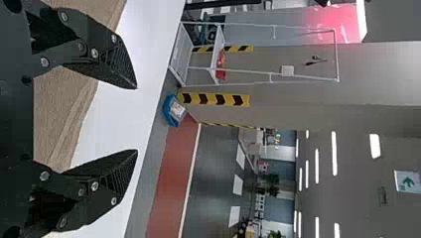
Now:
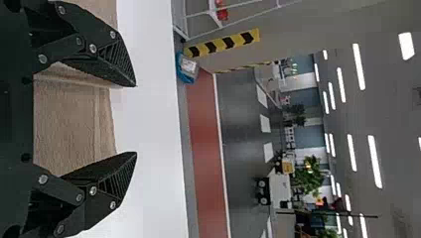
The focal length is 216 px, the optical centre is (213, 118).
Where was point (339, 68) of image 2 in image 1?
[317, 150]
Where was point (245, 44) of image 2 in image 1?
[235, 105]
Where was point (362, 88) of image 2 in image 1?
[334, 174]
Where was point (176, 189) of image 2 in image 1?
[114, 229]
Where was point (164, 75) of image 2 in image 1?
[141, 115]
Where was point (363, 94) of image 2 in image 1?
[335, 180]
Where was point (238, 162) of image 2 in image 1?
[200, 218]
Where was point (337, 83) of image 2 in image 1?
[313, 163]
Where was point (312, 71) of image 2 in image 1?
[293, 146]
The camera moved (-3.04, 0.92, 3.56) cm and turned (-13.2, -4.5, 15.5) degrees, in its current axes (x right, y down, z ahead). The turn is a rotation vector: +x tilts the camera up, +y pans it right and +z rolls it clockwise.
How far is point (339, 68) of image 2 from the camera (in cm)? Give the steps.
Match in image 1: (317, 150)
Lens distortion: small
Corrected for the turn = (317, 150) rotated by (13.2, 4.5, -15.5) degrees = (338, 68)
Disparity in x = 338 - 339 = -1 px, too small to triangulate
Depth by eye: about 774.3 cm
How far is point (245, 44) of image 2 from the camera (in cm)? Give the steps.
Match in image 1: (235, 105)
Lens distortion: small
Corrected for the turn = (235, 105) rotated by (13.2, 4.5, -15.5) degrees = (242, 45)
Disparity in x = 242 - 245 = -3 px, too small to triangulate
Depth by eye: about 209.7 cm
